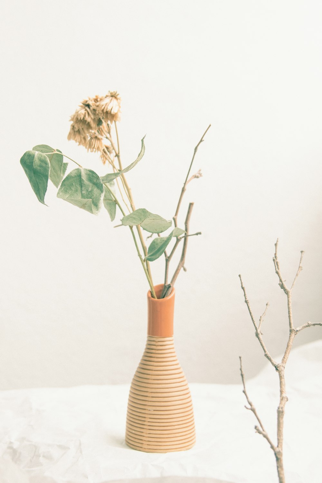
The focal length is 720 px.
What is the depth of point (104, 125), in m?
0.865
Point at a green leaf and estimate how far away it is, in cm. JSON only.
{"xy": [36, 172], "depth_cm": 70.1}
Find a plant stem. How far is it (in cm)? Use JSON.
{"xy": [129, 198], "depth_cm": 87.4}
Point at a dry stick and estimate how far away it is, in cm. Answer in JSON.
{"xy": [175, 217], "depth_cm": 89.4}
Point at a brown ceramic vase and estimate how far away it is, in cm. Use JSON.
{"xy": [160, 388], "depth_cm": 84.9}
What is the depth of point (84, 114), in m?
0.837
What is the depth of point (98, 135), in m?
0.858
